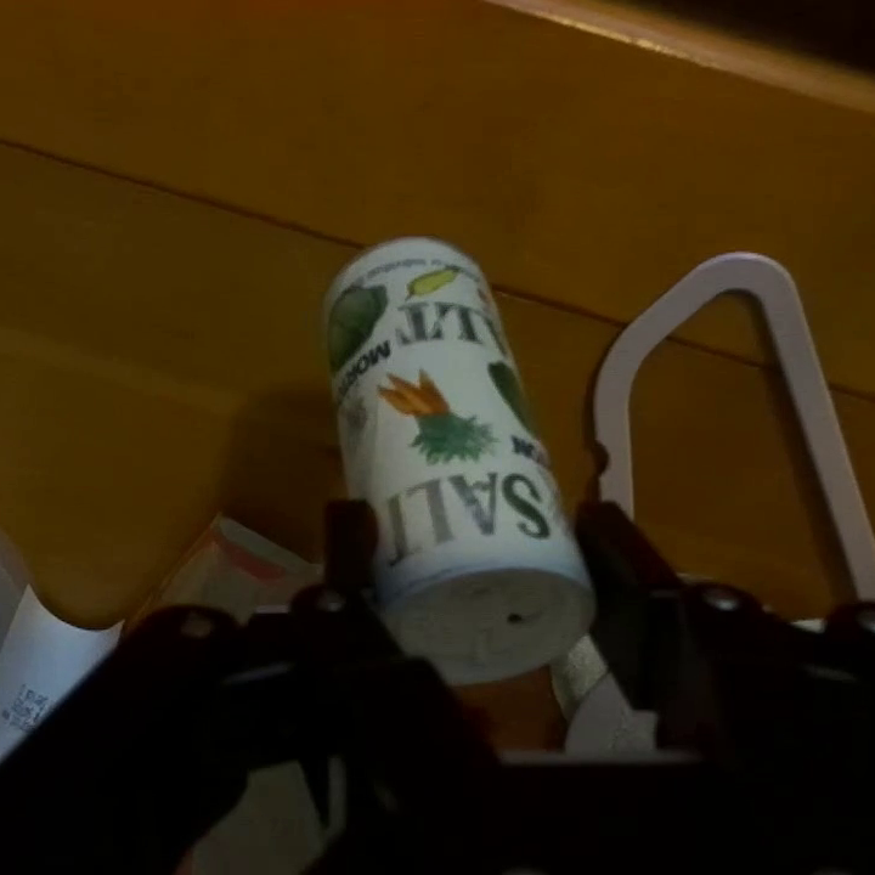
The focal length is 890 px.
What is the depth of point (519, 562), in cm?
14.9
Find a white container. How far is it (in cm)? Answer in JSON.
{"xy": [483, 579], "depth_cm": 14.9}
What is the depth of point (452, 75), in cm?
26.4
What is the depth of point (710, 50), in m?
0.252
